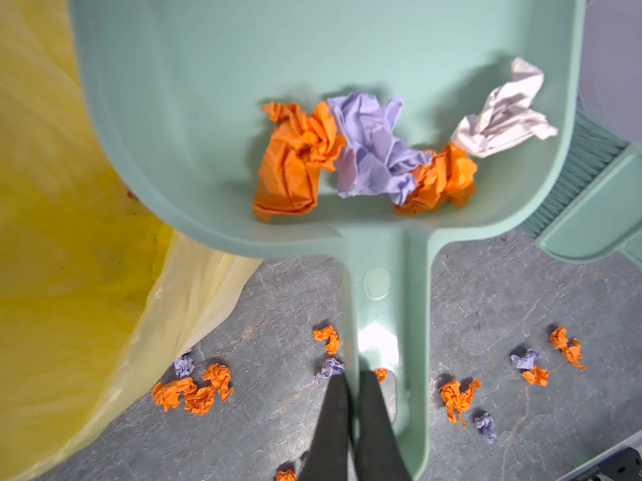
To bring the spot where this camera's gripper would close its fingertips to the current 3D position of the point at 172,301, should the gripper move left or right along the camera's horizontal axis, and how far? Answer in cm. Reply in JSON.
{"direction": "left", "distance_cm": 7.7}

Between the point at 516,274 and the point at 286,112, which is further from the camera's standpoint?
the point at 516,274

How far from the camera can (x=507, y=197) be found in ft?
0.31

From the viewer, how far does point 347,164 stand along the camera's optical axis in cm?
10.2

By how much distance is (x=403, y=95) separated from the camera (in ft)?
0.36

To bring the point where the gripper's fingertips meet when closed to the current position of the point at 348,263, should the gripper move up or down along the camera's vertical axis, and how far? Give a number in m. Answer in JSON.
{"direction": "up", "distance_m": 0.044}

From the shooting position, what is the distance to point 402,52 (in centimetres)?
10.6

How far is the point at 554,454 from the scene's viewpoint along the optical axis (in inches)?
15.44

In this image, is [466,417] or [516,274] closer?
[466,417]

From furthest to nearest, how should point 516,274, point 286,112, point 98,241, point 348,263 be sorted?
point 516,274 → point 98,241 → point 286,112 → point 348,263

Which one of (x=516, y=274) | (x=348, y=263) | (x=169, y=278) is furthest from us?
(x=516, y=274)

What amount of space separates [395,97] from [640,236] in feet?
0.88

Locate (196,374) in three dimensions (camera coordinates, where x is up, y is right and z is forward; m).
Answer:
(-0.162, -0.159, 0.370)

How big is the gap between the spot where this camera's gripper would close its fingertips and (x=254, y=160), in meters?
0.09

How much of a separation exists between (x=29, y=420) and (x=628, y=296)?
0.75 meters

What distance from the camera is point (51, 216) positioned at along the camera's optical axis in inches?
11.71

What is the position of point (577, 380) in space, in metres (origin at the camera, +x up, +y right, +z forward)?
(-0.217, 0.423, 0.408)

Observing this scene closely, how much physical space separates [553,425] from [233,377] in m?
0.49

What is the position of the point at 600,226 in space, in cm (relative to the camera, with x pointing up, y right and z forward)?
(1.2, 26.0, 22.7)

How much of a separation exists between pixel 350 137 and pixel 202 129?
54 mm

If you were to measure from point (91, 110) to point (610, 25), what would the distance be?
30.98 inches

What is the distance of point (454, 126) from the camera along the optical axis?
11.3cm

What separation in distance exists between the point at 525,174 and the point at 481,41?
0.181 ft

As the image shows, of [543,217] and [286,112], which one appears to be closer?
[286,112]

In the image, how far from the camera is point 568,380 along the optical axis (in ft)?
1.34

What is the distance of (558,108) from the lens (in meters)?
0.09

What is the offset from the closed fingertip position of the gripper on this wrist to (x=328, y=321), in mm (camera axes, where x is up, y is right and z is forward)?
(-59, 4, 296)
